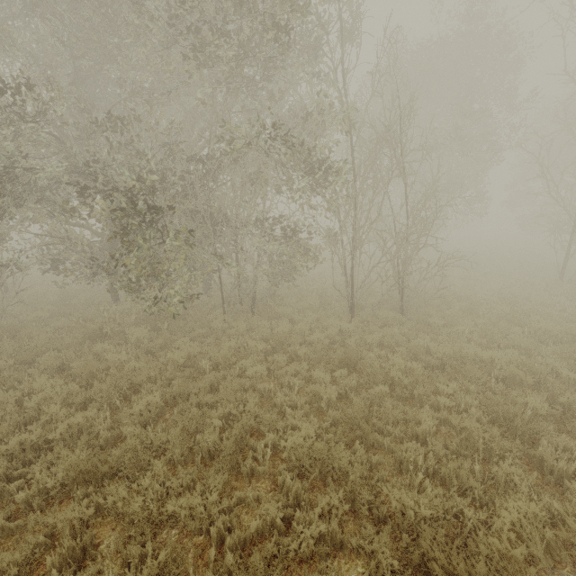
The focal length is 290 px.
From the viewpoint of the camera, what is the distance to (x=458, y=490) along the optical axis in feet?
13.6

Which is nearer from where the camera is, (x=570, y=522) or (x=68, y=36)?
(x=570, y=522)

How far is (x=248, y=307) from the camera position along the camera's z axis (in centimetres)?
1239

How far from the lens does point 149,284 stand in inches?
370

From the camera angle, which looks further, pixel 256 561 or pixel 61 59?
pixel 61 59

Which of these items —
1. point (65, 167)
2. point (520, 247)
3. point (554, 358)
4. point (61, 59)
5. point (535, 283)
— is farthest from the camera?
point (520, 247)

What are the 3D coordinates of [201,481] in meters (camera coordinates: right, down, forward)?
(-1.38, 3.08, 4.57)

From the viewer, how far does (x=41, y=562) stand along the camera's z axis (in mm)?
3422

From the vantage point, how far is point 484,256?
74.7 feet

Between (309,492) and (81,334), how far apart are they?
28.7 feet

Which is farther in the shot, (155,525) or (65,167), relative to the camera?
(65,167)

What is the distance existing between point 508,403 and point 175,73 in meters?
13.1

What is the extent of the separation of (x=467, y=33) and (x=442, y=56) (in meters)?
1.68

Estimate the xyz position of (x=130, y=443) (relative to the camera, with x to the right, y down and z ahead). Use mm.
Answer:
(-2467, 2438, 4523)

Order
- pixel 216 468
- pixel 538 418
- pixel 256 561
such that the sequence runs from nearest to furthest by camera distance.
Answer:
pixel 256 561, pixel 216 468, pixel 538 418

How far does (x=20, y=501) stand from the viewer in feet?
13.3

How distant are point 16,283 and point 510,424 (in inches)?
799

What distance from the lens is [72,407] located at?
6.02 metres

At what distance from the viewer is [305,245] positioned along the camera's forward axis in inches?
490

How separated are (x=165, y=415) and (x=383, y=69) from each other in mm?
23143

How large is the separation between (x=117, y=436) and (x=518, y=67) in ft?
97.7

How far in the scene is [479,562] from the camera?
2912mm

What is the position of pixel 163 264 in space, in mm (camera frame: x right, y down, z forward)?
(-3547, -679, 8195)
